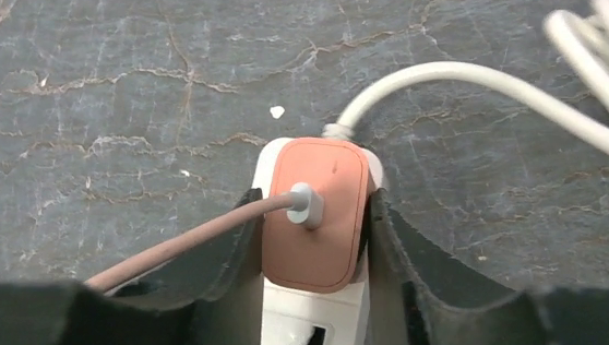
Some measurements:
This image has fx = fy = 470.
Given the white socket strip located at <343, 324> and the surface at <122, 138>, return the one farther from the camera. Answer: surface at <122, 138>
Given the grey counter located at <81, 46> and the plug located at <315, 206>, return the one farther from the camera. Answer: grey counter
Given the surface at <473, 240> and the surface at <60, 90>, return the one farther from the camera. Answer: surface at <60, 90>
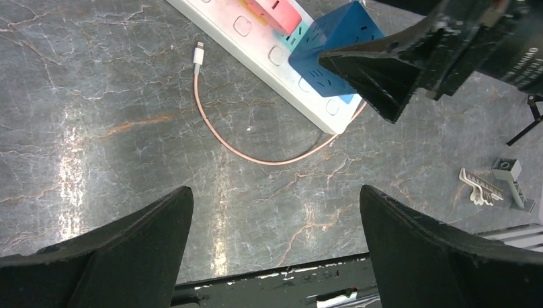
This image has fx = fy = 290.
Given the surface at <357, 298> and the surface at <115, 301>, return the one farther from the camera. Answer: surface at <357, 298>
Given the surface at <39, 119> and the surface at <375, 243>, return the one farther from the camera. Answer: surface at <39, 119>
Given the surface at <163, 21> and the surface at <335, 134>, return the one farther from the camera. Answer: surface at <335, 134>
